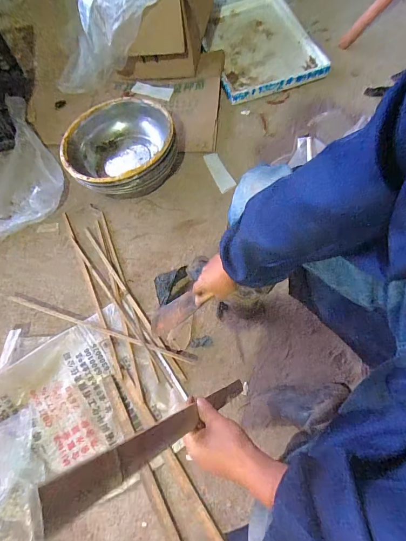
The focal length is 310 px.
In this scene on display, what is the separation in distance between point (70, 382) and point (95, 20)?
1.195 m

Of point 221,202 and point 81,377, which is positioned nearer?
point 81,377

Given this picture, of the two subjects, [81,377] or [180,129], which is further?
[180,129]

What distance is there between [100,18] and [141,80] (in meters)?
0.287

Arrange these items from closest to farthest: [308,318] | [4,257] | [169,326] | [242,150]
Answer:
[169,326]
[308,318]
[4,257]
[242,150]

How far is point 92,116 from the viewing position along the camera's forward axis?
1092 millimetres

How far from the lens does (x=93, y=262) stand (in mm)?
1001

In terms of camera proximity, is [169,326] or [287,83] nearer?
[169,326]

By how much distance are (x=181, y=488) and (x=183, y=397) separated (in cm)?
20.4

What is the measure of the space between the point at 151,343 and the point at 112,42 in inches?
41.60

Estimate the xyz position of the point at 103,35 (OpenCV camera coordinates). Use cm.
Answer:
(-35.2, -83.0, 109.4)

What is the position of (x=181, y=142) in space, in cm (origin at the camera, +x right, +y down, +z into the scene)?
(-8.3, -50.0, 120.7)

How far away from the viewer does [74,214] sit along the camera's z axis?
3.570 ft

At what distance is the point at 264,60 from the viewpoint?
1.366 m

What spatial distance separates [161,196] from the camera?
111.5cm

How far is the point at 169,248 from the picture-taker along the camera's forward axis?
1.029 m

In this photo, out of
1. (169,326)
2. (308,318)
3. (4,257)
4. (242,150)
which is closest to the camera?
(169,326)

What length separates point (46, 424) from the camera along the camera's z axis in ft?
2.664

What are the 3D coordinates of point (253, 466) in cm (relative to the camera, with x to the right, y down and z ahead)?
(5.8, 22.5, 35.4)

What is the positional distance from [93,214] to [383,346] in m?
0.944

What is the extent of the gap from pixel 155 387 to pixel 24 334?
0.424 meters

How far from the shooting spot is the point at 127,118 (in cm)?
111.0

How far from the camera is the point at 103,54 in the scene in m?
1.171
